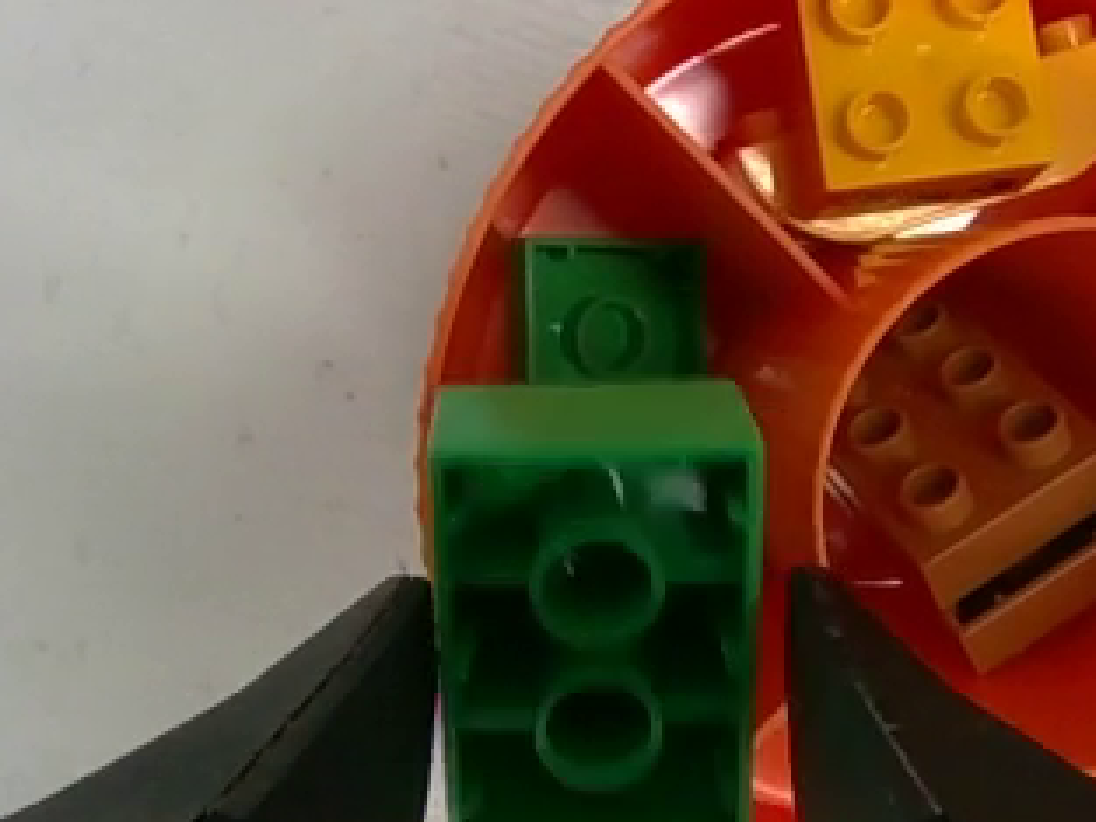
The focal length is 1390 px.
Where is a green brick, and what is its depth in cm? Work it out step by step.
Pixel: (593, 501)
Edges: (440, 625), (755, 615)
Apparent size = √((755 − 440)² + (625 − 615)²) = 315 px
Real size ≈ 3.1 cm
Depth = focal length × real size / apparent size = 1390 × 3.1 / 315 = 13.7 cm
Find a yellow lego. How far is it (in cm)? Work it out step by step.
Pixel: (926, 89)
Edges: (811, 87), (1036, 57)
Apparent size = √((1036 − 811)² + (87 − 57)²) = 227 px
Real size ≈ 3.0 cm
Depth = focal length × real size / apparent size = 1390 × 3.0 / 227 = 18.4 cm
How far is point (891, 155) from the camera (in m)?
0.18
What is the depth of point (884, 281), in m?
0.16
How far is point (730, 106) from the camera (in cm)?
19.0
